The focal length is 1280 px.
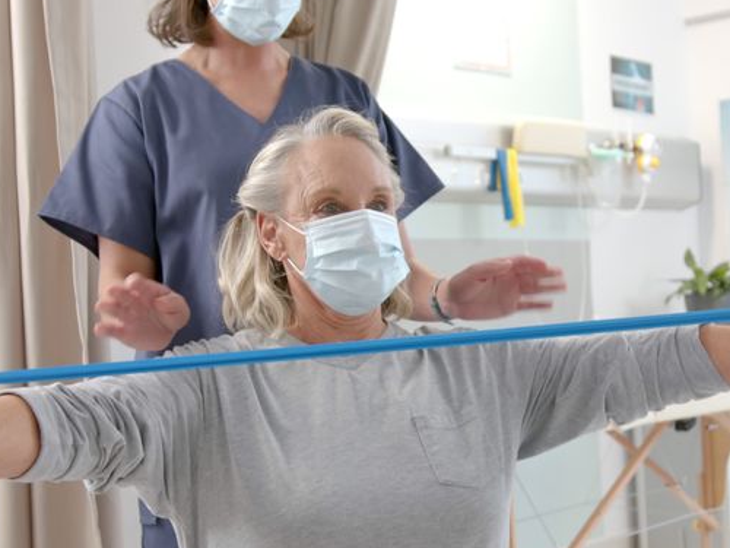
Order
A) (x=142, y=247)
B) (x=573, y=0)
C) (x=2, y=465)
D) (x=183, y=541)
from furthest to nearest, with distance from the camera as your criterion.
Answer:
(x=573, y=0) > (x=142, y=247) > (x=183, y=541) > (x=2, y=465)

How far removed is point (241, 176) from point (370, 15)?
1136 millimetres

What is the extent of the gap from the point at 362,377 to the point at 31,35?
1.23 metres

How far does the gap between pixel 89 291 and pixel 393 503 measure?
4.19ft

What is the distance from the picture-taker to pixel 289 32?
201 cm

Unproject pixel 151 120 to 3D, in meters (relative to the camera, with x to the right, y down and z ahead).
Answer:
(-0.30, -0.21, 1.82)

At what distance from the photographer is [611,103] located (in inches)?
174

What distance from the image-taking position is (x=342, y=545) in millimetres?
1335

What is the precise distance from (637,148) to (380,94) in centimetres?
108

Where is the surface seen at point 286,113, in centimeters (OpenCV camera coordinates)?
(-11, -23, 185)

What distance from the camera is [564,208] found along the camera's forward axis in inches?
163

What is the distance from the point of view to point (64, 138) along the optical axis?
7.84ft

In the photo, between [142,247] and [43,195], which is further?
[43,195]

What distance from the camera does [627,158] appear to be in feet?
14.1

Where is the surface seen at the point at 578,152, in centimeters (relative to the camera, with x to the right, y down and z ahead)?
(68, -38, 403)

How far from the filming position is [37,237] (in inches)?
93.5

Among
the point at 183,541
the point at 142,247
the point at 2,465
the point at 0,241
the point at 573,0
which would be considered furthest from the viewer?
the point at 573,0

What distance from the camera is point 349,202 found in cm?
155

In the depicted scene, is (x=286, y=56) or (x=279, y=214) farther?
(x=286, y=56)

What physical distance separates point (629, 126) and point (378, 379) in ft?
10.7

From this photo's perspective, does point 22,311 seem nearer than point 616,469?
Yes

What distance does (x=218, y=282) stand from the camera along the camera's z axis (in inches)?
68.1

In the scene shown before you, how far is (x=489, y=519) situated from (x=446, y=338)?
0.76 ft
